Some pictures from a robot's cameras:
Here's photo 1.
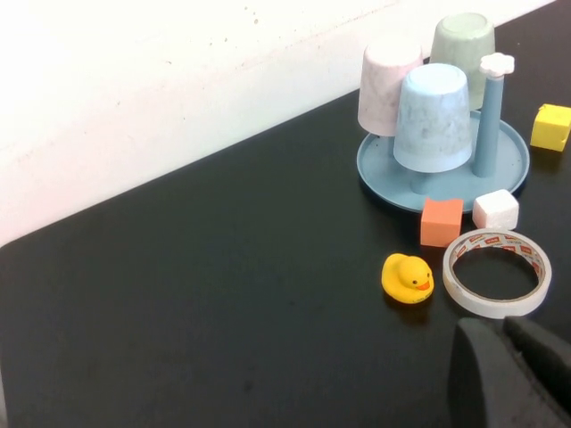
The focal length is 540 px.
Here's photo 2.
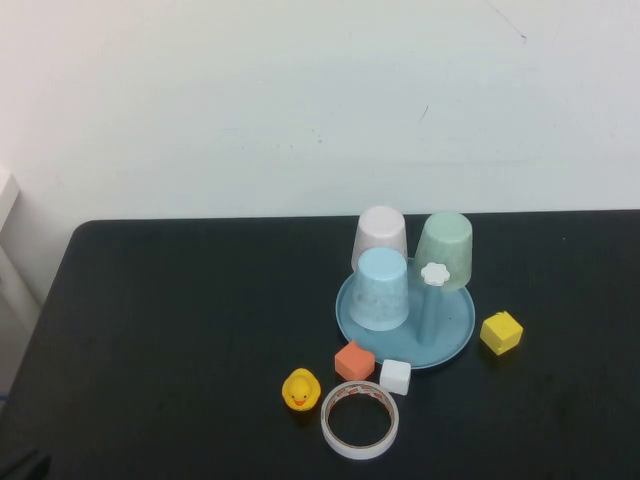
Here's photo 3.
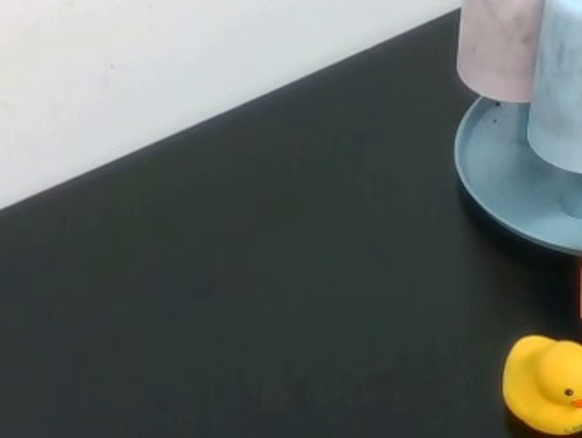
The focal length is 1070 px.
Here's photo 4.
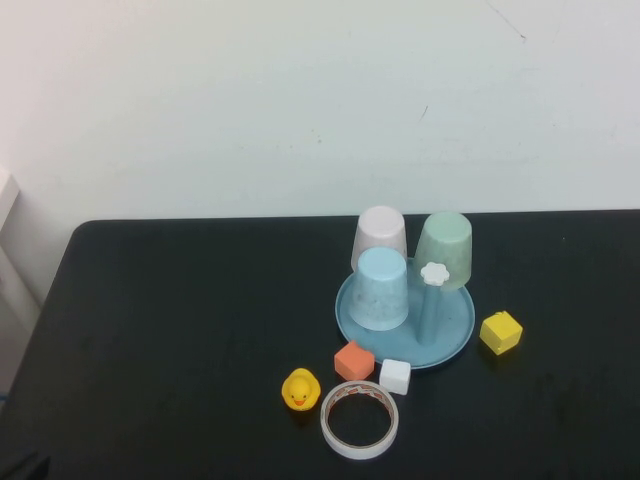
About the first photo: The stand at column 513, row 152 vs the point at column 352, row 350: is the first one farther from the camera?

yes

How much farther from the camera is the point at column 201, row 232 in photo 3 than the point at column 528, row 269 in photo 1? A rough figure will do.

11 cm

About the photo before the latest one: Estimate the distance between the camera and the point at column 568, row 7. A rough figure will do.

roughly 51 cm

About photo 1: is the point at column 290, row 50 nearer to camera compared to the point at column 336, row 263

no

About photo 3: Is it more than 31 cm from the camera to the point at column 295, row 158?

yes

